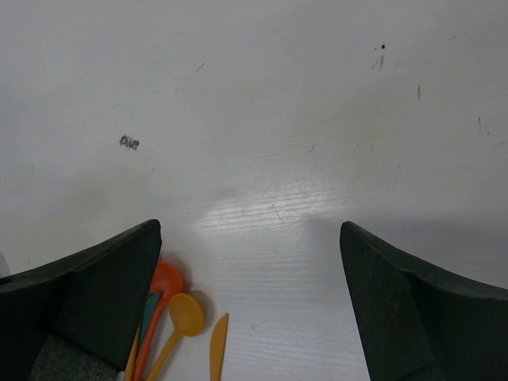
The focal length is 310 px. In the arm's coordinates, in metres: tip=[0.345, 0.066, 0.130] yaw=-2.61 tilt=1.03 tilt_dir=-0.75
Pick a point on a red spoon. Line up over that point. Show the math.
Red spoon: pixel (167, 282)
Where the gripper would land: (315, 224)
Error right in the image ~ -0.144 m
Error up in the image ~ -0.057 m
Image right, in the arm's axes = (cos(yaw), sin(yaw)) = (cos(-2.61), sin(-2.61)) = (-0.862, -0.507)
Image up, in the arm's axes = (-sin(yaw), cos(yaw)) = (0.507, -0.862)
Move = error right * image right + error up * image up = -0.144 * (-0.862, -0.507) + (-0.057) * (0.507, -0.862) = (0.095, 0.122) m
Goal = tip + move = (0.345, 0.066) + (0.095, 0.122) = (0.440, 0.188) m
Distance to move = sqrt(0.095**2 + 0.122**2) = 0.155 m
Lined up before moving (within 0.02 m)? 0.155 >= 0.02, so no
